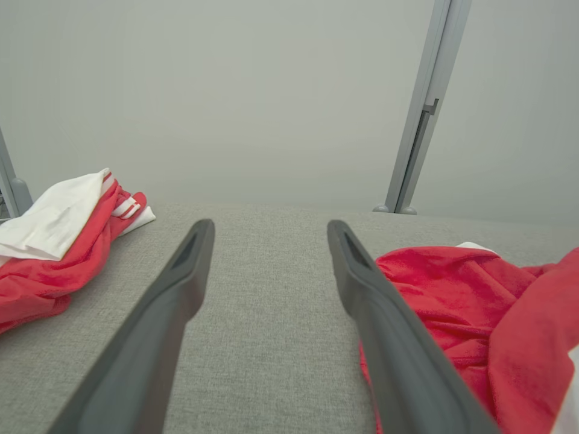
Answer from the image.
**Question:** How far is the point at (404, 282) from me, looking through this camera? Tell me briefly.
**Answer:** About 26.2cm.

**Question:** Depth reading at the garment near (497, 301)? Answer in a sentence.
**Answer:** I'd say 24.2cm.

**Question:** Based on this photo, what's the distance between the point at (407, 208) and the garment near (497, 301)? Tell me briefly.
**Answer:** Estimated: 54.8cm.

**Question:** distance camera the point at (227, 399)
Tell me briefly.
**Answer:** 19.0cm from the camera.

**Question:** Compute the depth of the point at (79, 280) in camera coordinates. Tell me briefly.
**Answer:** Roughly 23.4cm from the viewpoint.

**Question:** Determine the distance from the point at (79, 280) to the point at (404, 282). Tell me briefly.
**Answer:** 27.4cm

**Question:** What's the z-distance of the point at (0, 312) from the camera? Tell me briefly.
**Answer:** Depth: 18.7cm.

**Question:** What's the camera depth reading for the point at (407, 208)? Tell me briefly.
**Answer:** Maybe 76.5cm.

